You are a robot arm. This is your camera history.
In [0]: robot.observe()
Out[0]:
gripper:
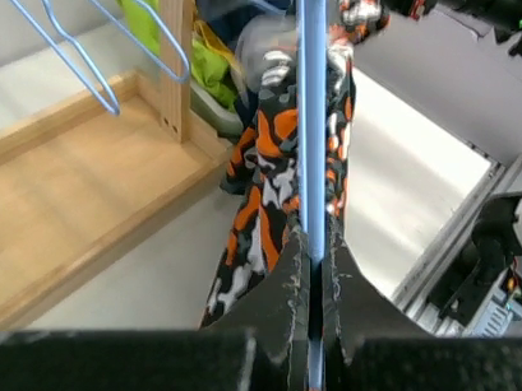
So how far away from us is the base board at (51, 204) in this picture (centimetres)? 71.1 cm
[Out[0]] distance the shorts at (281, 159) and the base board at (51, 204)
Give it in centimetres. 42.2 cm
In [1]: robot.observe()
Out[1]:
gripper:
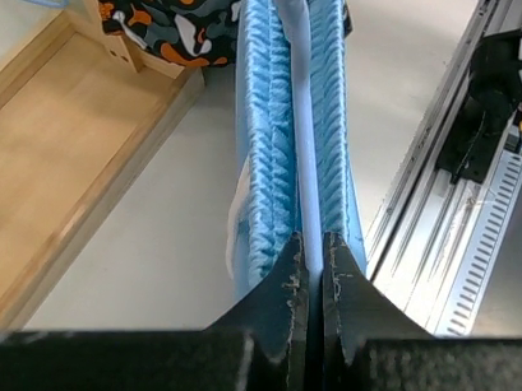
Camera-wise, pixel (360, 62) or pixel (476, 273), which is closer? Pixel (476, 273)
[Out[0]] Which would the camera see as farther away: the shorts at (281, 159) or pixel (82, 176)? Pixel (82, 176)
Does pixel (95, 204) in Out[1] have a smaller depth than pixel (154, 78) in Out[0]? Yes
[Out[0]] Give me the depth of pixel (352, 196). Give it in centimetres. 80.5 cm
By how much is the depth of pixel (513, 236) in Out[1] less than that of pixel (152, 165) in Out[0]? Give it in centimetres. 15.8 cm
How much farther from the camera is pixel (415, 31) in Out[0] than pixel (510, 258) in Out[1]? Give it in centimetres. 32.7 cm
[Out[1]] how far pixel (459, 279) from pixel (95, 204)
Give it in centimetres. 45.5 cm
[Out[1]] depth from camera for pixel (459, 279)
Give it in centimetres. 59.8 cm
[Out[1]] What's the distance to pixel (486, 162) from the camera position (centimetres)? 65.2 cm
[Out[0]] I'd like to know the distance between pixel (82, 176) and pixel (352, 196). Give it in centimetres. 40.9 cm
